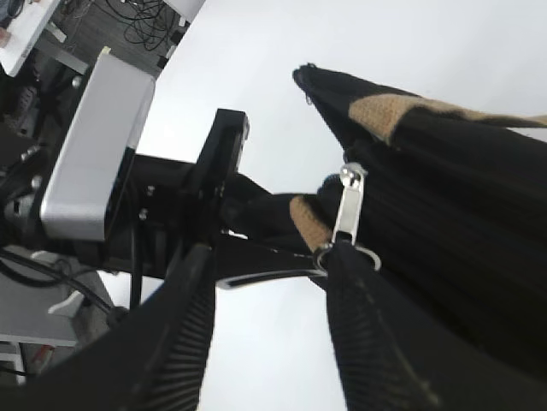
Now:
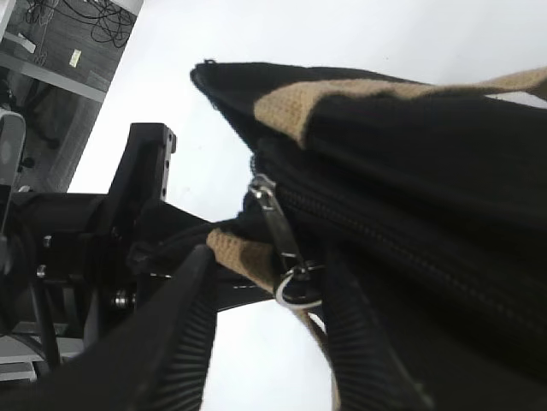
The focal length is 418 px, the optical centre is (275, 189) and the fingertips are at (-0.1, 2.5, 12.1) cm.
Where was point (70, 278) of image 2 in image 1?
[167, 223]
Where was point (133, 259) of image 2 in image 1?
[227, 212]
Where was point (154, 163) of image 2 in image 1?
[232, 144]
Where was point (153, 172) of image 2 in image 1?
[230, 152]
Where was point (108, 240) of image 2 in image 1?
[196, 199]
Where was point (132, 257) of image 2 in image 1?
[226, 210]
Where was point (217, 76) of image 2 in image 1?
[317, 78]
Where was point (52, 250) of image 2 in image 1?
[154, 199]
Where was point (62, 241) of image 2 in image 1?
[164, 193]
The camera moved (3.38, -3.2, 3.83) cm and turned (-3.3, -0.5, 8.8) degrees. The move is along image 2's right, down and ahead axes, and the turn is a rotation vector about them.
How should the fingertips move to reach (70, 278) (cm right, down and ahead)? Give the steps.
In image 1: (167, 223)
Lens distortion: small
With the camera's turn undone = (167, 223) rotated by (3.3, 0.5, -8.8) degrees = (176, 215)
Shift in x = 176 - 70 = 106 px
Pixels from centre = 176 - 275 = -99 px
Depth = (focal length * move right - pixels from centre * move ahead) / shift = (418 * 3.38 - (-99) * 3.83) / 106 = (1412.84 - (-379.17)) / 106 = 1792.01 / 106 = 16.9 cm
Right of the camera = (x - centre x) * depth / focal length = (70 - 275) * 16.9 / 418 = -8.3 cm
Down from the camera = (y - centre y) * depth / focal length = (278 - 189) * 16.9 / 418 = 3.6 cm
From the fingertips = (right, down, depth) - fingertips = (-8.3, 3.6, 16.9) - (-0.1, 2.5, 12.1) = (-8.2, 1.1, 4.8) cm
Would the fingertips close on that exact spot? no
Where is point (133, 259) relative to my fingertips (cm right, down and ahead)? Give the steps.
In image 1: (227, 212)
Lens distortion: small
With the camera's turn undone = (227, 212) rotated by (3.3, 0.5, -8.8) degrees = (233, 195)
Shift in x = 233 - 133 = 100 px
Pixels from centre = 233 - 275 = -42 px
Depth = (focal length * move right - pixels from centre * move ahead) / shift = (418 * 3.38 - (-42) * 3.83) / 100 = (1412.84 - (-160.86)) / 100 = 1573.7 / 100 = 15.7 cm
Right of the camera = (x - centre x) * depth / focal length = (133 - 275) * 15.7 / 418 = -5.3 cm
Down from the camera = (y - centre y) * depth / focal length = (259 - 189) * 15.7 / 418 = 2.6 cm
From the fingertips = (right, down, depth) - fingertips = (-5.3, 2.6, 15.7) - (-0.1, 2.5, 12.1) = (-5.2, 0.1, 3.6) cm
Would the fingertips close on that exact spot? no
